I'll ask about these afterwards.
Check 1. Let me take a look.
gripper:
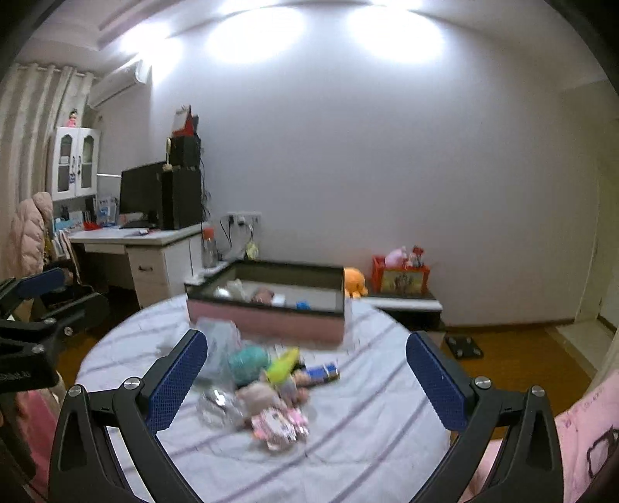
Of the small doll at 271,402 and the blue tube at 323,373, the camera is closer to the small doll.
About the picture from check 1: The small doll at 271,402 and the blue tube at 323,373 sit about 8.7 cm from each other.
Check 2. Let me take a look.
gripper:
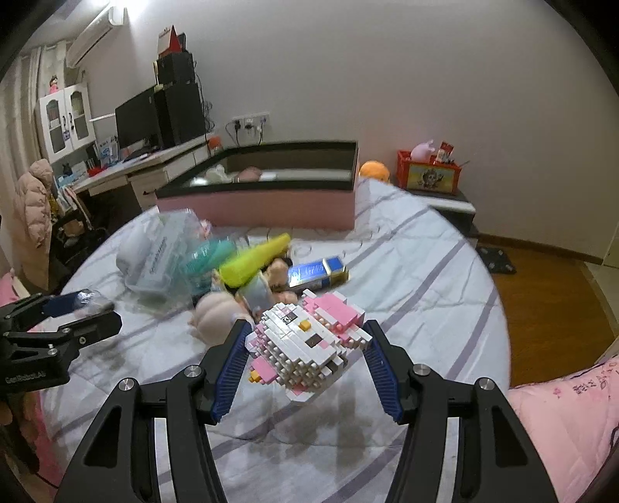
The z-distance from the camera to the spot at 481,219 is 126.0 cm.
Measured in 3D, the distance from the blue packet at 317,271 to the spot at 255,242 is 9.4 cm.
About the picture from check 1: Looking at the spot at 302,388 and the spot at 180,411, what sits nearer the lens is the spot at 180,411.
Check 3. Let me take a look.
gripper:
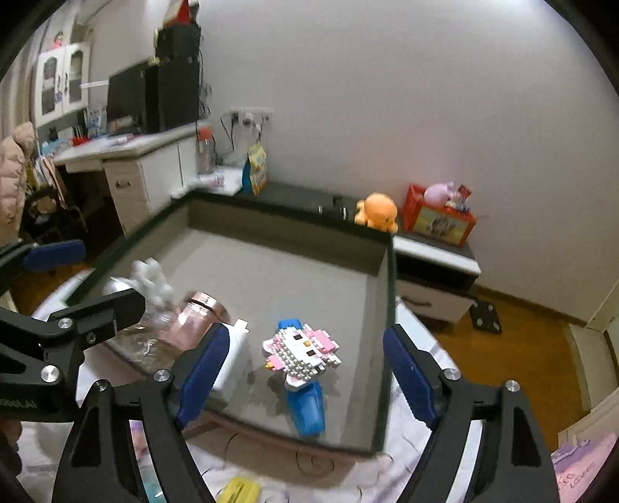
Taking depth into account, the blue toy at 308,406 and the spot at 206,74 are 144.3 cm apart.
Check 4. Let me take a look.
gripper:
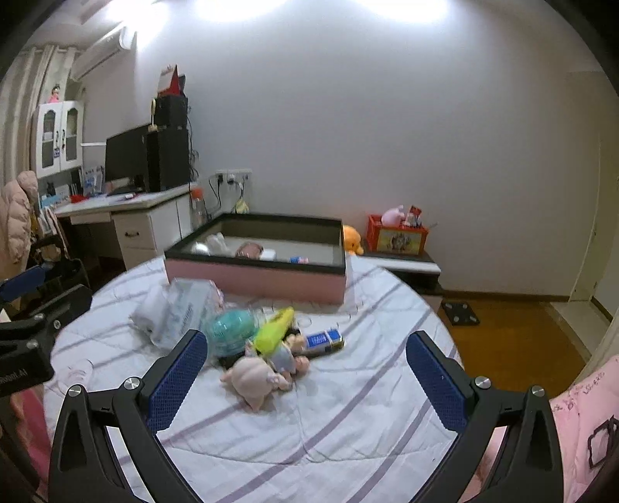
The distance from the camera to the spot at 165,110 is 94.3 cm.
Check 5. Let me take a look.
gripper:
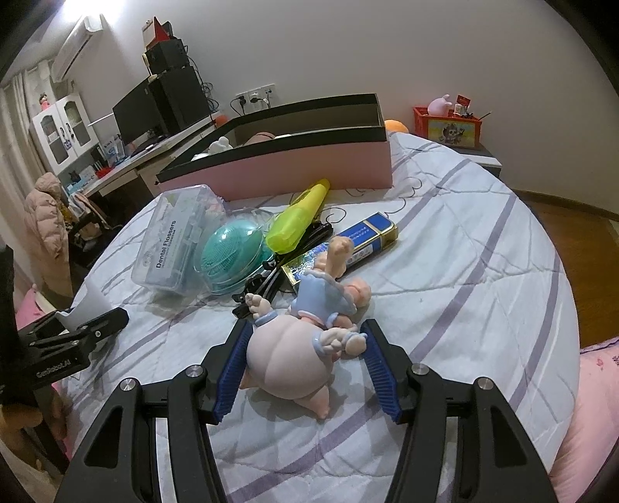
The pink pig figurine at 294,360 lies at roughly 8.5 cm from the camera.
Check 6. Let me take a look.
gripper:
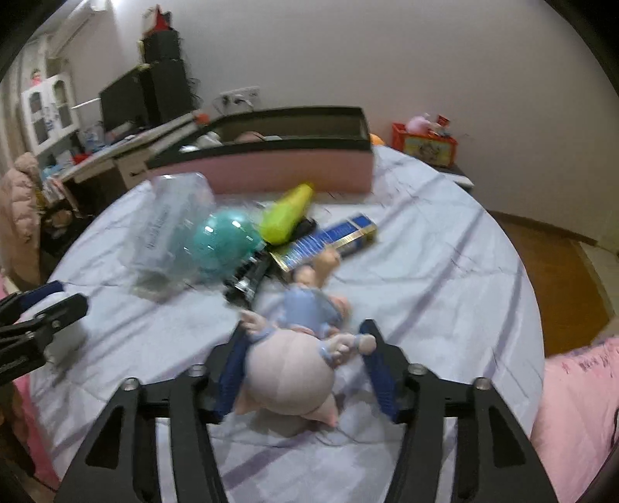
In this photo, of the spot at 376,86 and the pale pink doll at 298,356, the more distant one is the spot at 376,86.
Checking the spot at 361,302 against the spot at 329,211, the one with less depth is the spot at 361,302.
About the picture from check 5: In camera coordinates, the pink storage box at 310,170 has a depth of 20.7 cm.
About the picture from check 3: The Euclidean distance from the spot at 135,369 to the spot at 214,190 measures 101.4 cm.
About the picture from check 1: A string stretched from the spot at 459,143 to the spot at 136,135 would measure 247.7 cm.
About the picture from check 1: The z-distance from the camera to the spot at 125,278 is 185.7 cm.
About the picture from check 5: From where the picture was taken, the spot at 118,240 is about 28.0 cm away.
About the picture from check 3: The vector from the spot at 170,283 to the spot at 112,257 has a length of 7.5 cm.
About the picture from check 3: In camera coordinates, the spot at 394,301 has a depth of 18.4 cm.
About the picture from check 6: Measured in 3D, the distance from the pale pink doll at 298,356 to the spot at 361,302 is 6.6 cm.
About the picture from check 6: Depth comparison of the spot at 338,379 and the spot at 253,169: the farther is the spot at 253,169.
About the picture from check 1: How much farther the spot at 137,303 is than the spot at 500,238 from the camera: 49.4 cm.
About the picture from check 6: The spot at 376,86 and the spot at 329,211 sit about 120.5 cm from each other.
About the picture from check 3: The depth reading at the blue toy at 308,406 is 14.7 cm.
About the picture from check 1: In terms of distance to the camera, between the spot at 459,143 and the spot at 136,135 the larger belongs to the spot at 136,135.
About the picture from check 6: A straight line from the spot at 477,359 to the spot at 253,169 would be 24.8 cm long.
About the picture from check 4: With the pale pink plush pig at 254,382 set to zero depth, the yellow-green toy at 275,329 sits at 4.6 cm.
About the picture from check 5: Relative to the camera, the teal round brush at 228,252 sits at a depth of 15.1 cm.
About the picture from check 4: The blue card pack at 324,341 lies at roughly 24.3 cm from the camera.
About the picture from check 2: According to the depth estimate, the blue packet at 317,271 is 19.2 cm from the camera.
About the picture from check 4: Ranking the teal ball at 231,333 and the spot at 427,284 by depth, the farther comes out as the spot at 427,284.
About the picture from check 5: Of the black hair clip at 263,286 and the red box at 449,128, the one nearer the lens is the black hair clip.
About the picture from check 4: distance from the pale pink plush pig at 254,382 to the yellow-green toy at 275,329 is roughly 5.9 cm
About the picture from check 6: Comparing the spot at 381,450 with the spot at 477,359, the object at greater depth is the spot at 477,359.
